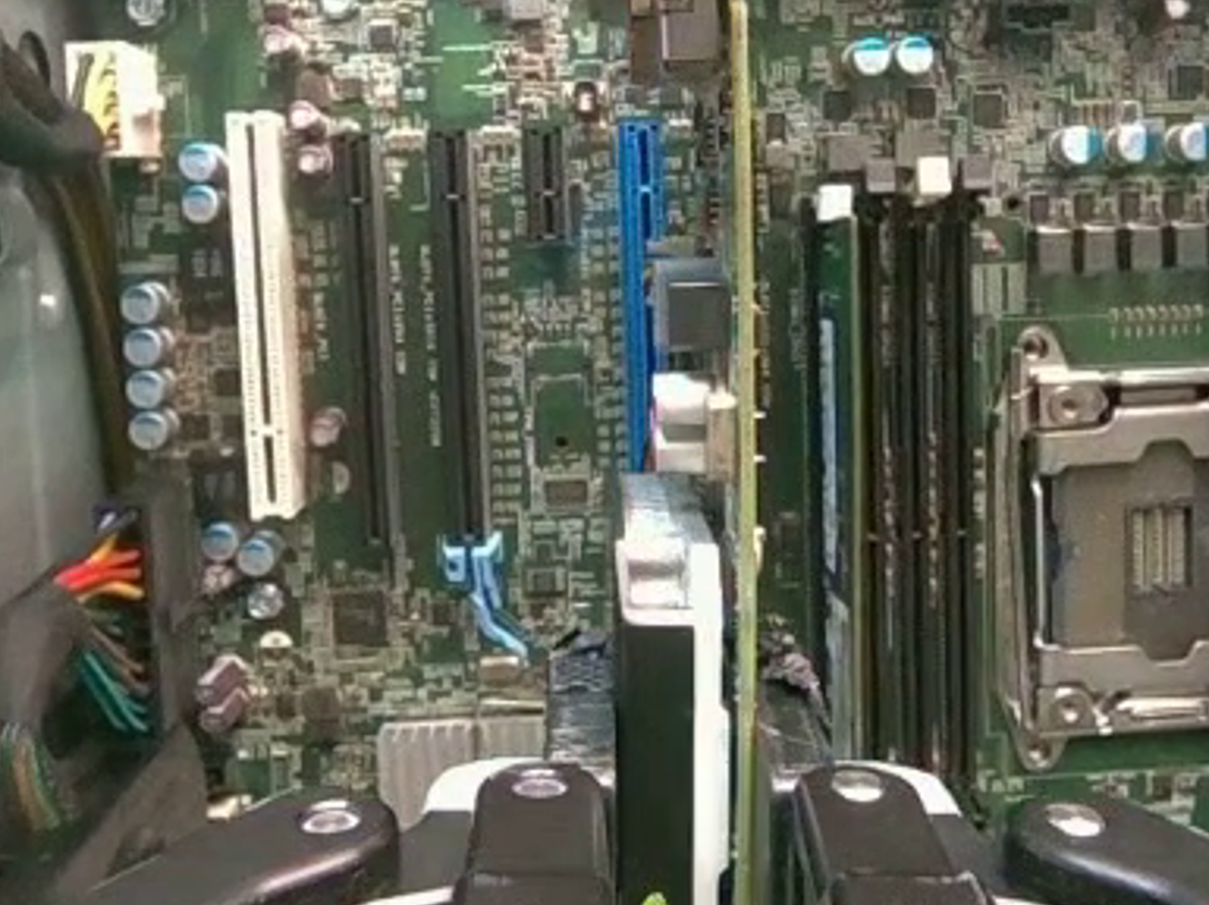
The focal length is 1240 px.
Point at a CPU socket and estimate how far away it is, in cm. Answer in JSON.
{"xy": [1154, 564], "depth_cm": 28.1}
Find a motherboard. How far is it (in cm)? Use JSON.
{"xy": [1116, 161], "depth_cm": 27.4}
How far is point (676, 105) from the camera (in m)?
0.271
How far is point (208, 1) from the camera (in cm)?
26.6
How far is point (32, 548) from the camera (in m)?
0.240
